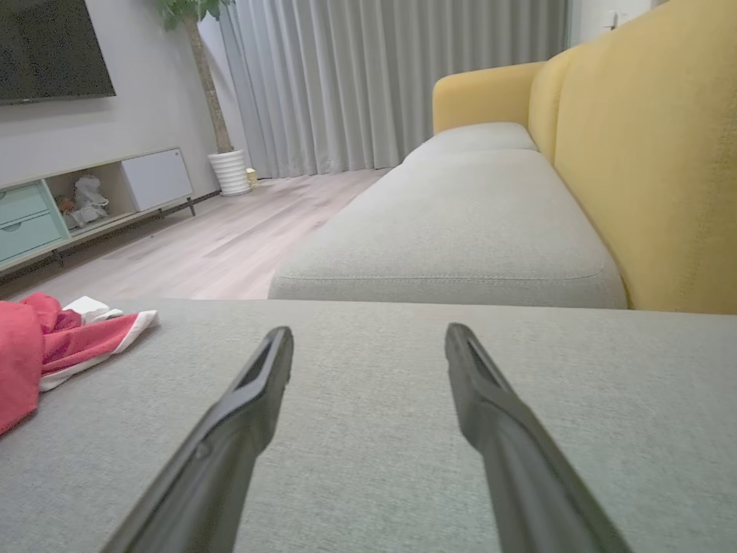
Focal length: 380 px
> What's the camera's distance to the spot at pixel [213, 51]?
3.652 m
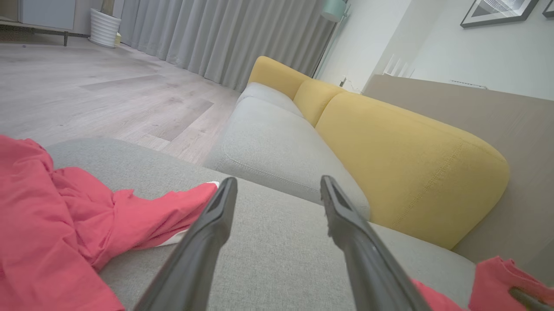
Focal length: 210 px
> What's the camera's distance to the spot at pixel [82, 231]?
0.183 m
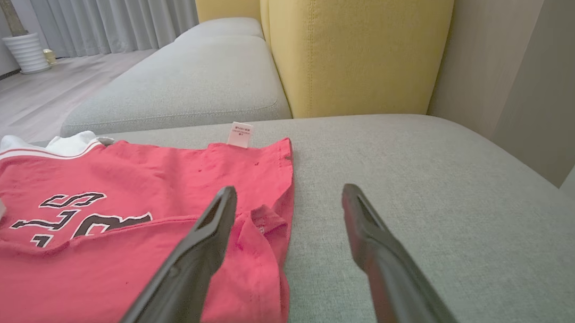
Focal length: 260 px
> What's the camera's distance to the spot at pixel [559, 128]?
0.485 m
